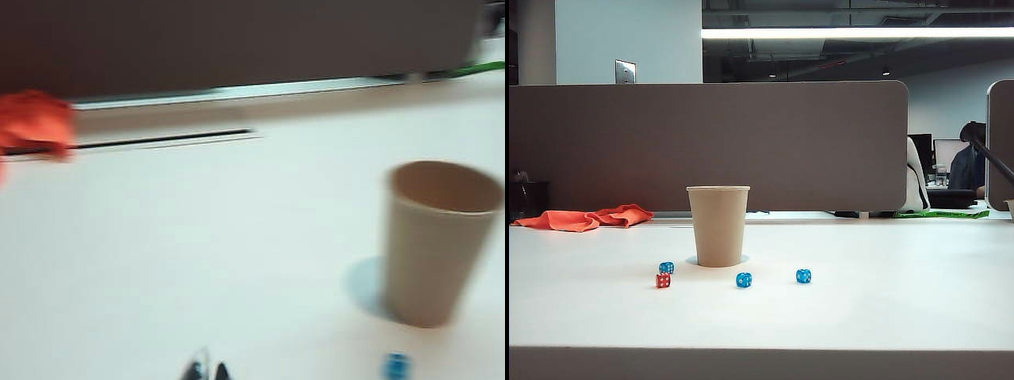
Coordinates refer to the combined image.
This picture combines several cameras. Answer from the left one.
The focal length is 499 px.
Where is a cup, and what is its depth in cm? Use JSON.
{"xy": [441, 241], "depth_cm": 29.2}
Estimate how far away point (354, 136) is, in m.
0.63
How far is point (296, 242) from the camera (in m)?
0.42
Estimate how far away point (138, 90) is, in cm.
69.6
